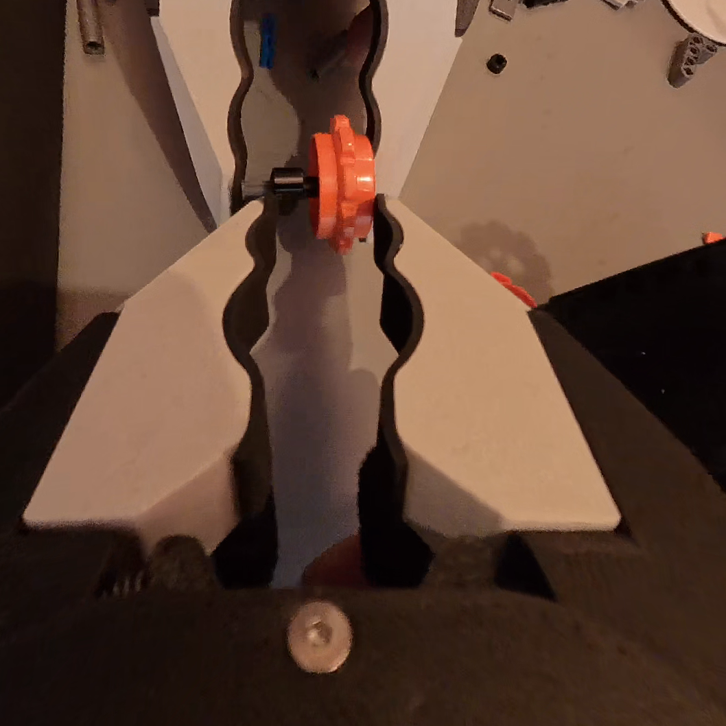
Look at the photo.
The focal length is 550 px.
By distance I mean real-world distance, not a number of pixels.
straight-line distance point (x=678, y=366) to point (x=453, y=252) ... 2.3 inches
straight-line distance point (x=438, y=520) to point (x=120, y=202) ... 5.7 inches
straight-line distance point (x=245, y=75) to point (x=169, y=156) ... 2.1 inches
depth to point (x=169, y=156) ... 6.8 inches
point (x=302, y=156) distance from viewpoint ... 7.4 inches
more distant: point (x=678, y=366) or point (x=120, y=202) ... point (x=120, y=202)
